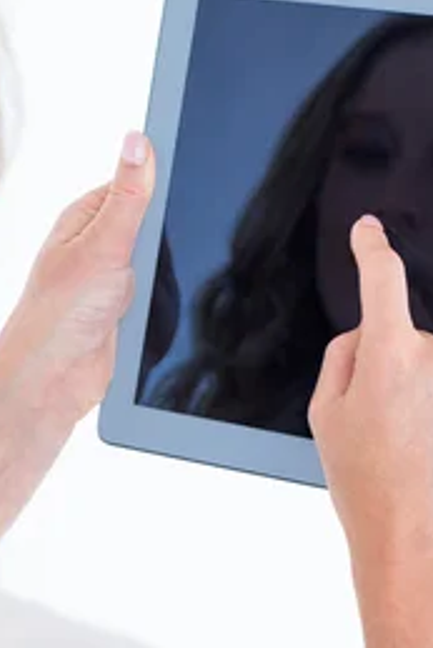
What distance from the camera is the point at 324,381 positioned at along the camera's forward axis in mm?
867

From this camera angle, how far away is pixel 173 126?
99 cm

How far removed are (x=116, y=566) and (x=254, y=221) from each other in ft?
2.34

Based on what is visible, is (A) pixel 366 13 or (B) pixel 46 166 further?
(B) pixel 46 166

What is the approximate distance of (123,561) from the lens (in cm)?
161

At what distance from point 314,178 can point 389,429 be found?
8.1 inches

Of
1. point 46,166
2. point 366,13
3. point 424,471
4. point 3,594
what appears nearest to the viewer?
point 3,594

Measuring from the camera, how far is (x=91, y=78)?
161 cm

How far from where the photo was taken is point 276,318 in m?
0.97

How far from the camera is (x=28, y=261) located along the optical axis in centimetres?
162

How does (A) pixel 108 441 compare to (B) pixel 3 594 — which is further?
(A) pixel 108 441

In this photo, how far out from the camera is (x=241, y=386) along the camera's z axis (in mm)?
969

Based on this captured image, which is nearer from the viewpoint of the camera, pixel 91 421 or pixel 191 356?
pixel 191 356

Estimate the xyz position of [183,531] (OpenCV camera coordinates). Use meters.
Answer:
(-0.03, 0.20, 1.58)

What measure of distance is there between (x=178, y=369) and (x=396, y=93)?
21 cm

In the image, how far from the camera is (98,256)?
991 mm

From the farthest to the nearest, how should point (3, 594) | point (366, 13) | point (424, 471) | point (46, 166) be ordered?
point (46, 166)
point (366, 13)
point (424, 471)
point (3, 594)

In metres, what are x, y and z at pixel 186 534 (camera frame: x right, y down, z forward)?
(-0.03, 0.20, 1.58)

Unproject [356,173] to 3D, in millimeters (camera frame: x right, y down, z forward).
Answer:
(79, -85, 941)

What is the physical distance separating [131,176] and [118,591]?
2.38ft

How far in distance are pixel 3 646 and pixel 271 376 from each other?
1.56 feet

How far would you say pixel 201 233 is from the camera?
0.99 m

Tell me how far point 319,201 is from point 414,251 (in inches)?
2.8
